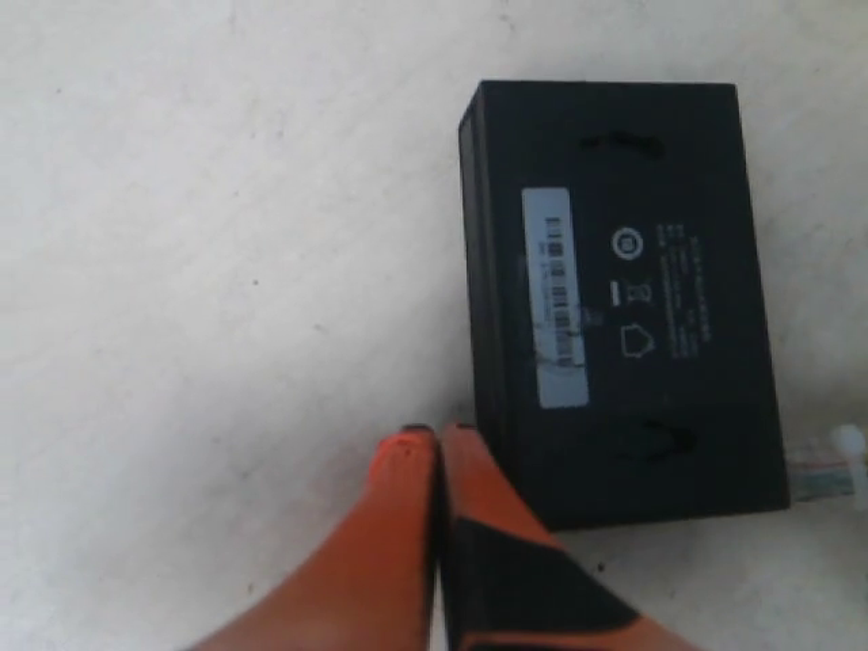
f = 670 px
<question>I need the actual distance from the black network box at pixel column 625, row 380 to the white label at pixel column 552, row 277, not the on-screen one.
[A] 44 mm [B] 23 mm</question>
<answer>B</answer>
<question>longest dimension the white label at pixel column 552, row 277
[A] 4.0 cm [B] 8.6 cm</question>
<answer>A</answer>
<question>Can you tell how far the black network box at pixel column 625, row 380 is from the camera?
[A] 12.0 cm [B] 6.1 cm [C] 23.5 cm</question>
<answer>A</answer>
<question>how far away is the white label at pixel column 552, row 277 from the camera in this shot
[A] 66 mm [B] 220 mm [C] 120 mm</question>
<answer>C</answer>
